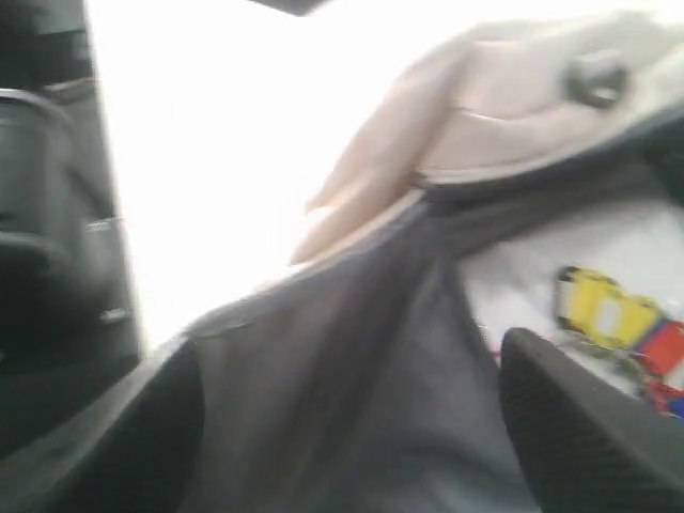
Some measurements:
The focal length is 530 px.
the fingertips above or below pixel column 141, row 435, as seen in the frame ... above
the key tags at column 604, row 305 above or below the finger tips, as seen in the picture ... above
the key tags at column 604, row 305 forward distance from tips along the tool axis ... 21.2 cm
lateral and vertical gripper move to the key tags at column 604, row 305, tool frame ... right 17.5 cm; down 9.3 cm
